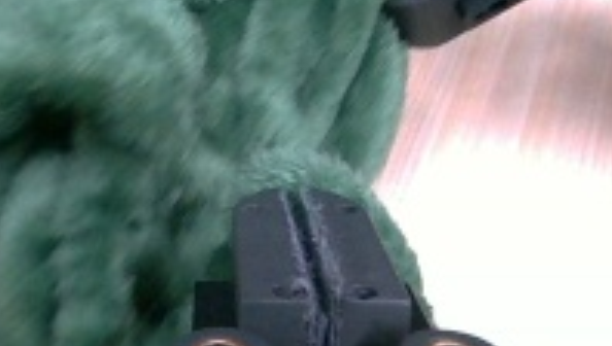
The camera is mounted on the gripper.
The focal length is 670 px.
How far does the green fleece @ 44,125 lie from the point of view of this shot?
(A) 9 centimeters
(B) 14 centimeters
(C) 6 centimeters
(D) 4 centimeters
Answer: B
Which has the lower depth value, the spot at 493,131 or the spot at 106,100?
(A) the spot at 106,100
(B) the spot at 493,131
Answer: A
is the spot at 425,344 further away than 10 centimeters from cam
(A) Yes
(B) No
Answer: B
